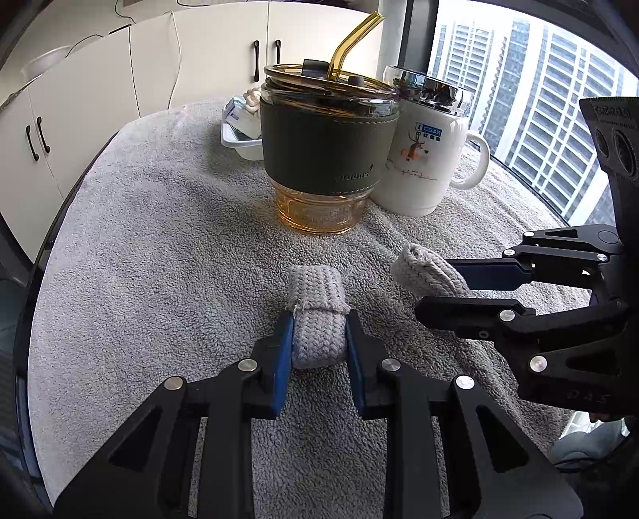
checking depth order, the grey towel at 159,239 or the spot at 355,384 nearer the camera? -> The spot at 355,384
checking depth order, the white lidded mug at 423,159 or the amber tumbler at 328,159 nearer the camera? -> The amber tumbler
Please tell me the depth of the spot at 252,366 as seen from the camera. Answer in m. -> 0.077 m
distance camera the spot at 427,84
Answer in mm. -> 128 mm
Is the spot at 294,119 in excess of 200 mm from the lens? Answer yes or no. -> No
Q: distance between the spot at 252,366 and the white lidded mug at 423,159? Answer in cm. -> 17.5 cm
